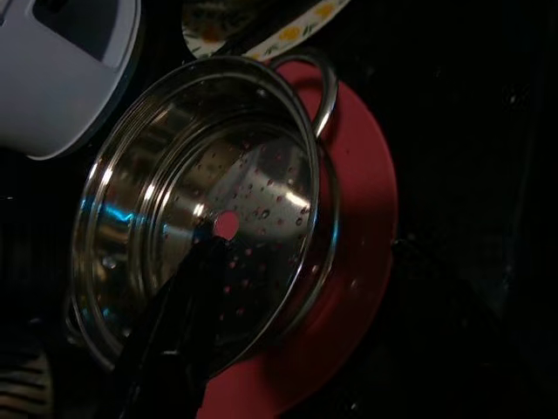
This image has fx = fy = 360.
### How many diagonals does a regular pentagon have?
Five

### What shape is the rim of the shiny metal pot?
Round

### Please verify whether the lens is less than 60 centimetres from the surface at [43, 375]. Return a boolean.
True

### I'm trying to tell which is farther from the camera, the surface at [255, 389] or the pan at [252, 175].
The pan at [252, 175].

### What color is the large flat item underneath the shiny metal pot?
Red

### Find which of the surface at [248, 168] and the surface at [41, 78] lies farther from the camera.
The surface at [41, 78].

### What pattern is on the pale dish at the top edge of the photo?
It has a pattern of yellow flowers with green leaves.

